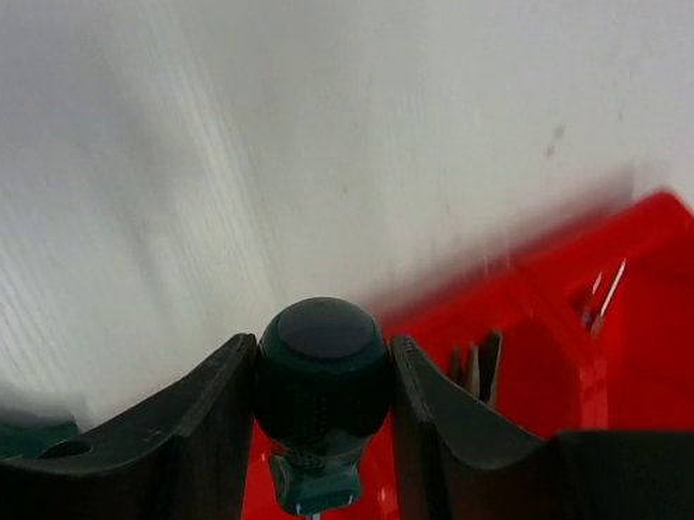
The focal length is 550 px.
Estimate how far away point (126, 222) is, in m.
0.224
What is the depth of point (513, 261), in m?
0.338
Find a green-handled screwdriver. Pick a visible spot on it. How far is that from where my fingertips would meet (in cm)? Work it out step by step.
Where the fingertips would meet: at (320, 348), depth: about 14.9 cm
Green-handled screwdriver: at (324, 360), depth: about 12.4 cm
Ahead = object depth - fingertip depth = 12.4 - 14.9 = -2.5 cm
Right of the fingertips: about 0.2 cm
Down from the fingertips: about 0.0 cm
Distance = sqrt(ahead^2 + right^2 + down^2) = sqrt((-2.5)^2 + 0.2^2 + 0.0^2) = 2.5 cm
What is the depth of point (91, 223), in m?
0.218
